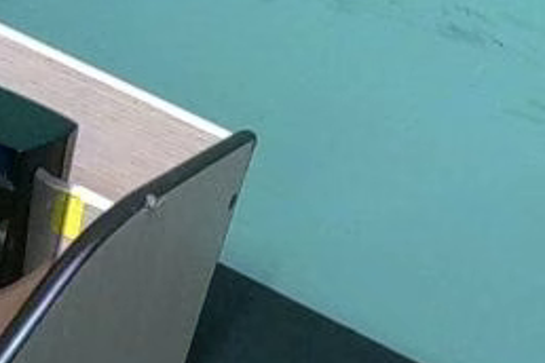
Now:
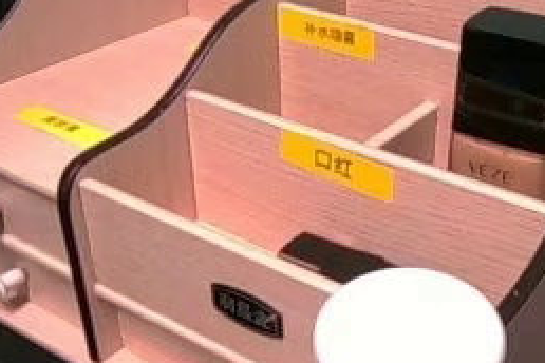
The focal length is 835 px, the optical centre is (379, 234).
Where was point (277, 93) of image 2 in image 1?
out of view
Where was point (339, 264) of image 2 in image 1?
out of view
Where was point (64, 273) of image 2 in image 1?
out of view
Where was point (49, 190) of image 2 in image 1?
out of view
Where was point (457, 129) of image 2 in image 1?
out of view
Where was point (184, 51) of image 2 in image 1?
out of view
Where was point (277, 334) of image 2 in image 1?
out of view
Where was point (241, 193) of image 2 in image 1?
out of view
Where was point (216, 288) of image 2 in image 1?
out of view
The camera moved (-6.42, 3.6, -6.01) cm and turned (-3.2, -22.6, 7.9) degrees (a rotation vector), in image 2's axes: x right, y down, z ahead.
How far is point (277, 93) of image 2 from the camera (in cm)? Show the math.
Match in image 1: out of view, so can't triangulate
Depth by eye ≈ 37.7 cm
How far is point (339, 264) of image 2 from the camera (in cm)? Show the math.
Match in image 1: out of view, so can't triangulate
Depth by eye ≈ 30.1 cm
